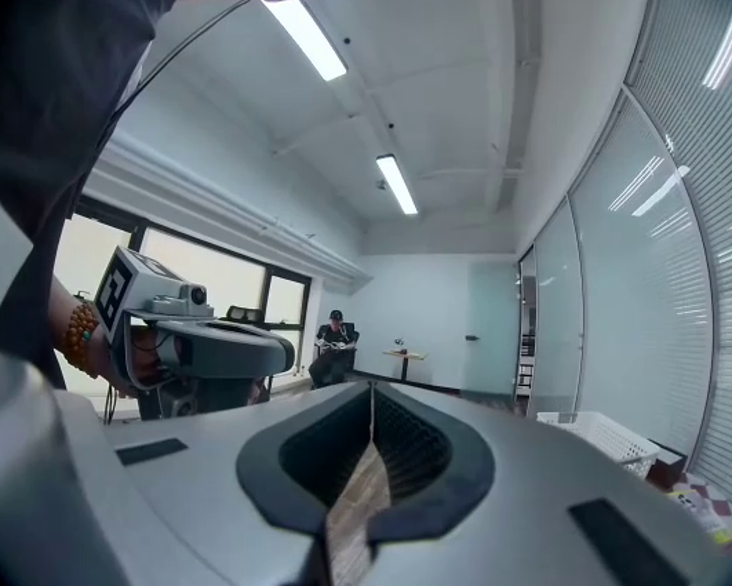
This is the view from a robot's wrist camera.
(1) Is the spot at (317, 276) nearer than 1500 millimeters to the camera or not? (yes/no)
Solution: No.
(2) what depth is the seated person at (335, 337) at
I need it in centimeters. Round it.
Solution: It's about 295 centimeters away.
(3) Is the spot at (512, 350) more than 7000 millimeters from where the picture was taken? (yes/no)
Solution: No.
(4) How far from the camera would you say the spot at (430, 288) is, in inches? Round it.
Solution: I'd say 148 inches.
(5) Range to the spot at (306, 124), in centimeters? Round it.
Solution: Around 207 centimeters.
